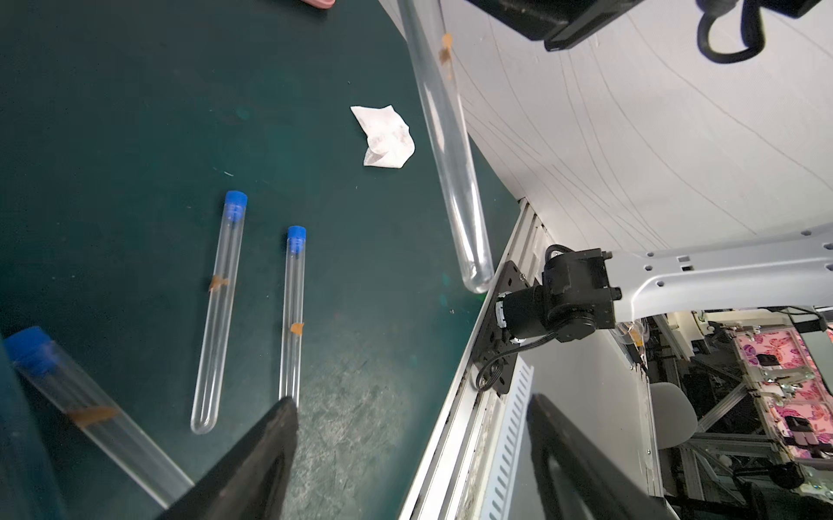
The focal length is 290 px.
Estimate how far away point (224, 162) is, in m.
0.24
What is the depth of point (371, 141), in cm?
37.1
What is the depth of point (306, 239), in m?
0.27
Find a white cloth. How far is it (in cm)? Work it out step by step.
Pixel: (388, 152)
Edges: (378, 108), (392, 167)
Size in the image = √((392 − 378)² + (167 − 108)²) = 61 px
True size ≈ 8.5 cm
Distance = focal length × true size / size in the image = 290 × 8.5 / 61 = 40.4 cm
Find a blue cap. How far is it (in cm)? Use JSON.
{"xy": [296, 237], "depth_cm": 25.3}
